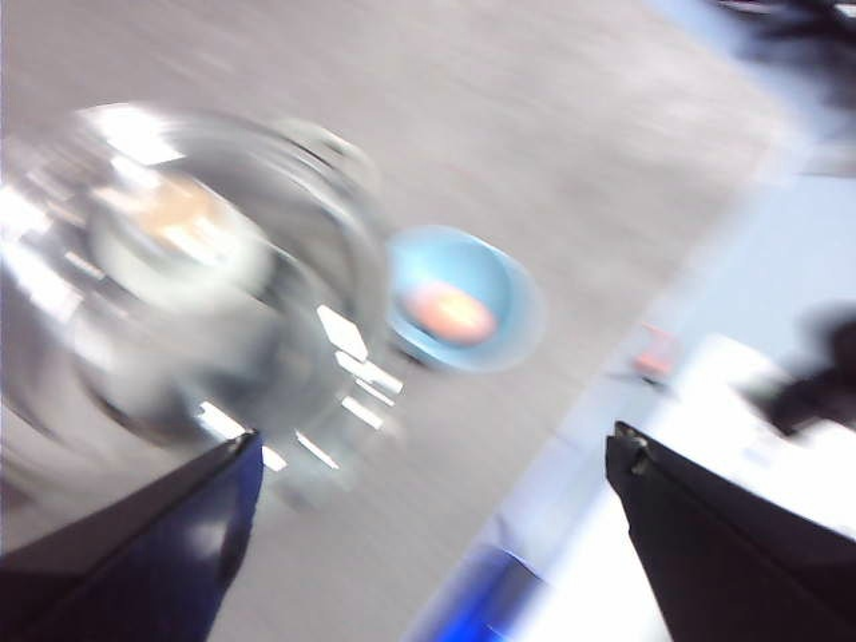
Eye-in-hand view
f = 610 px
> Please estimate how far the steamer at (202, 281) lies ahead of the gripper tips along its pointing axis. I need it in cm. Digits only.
17.3
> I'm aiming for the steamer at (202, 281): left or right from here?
left
